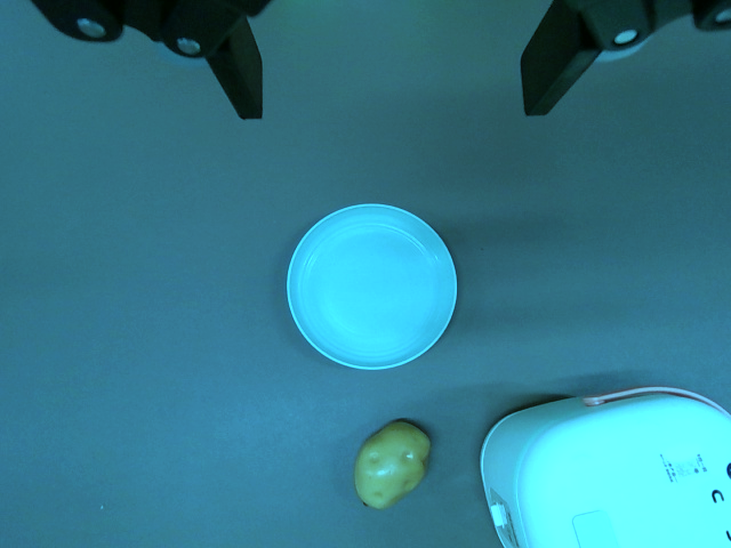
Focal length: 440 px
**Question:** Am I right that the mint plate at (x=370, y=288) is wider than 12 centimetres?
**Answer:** Yes.

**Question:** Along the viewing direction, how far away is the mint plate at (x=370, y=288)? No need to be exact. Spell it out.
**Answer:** Fifty-three centimetres.

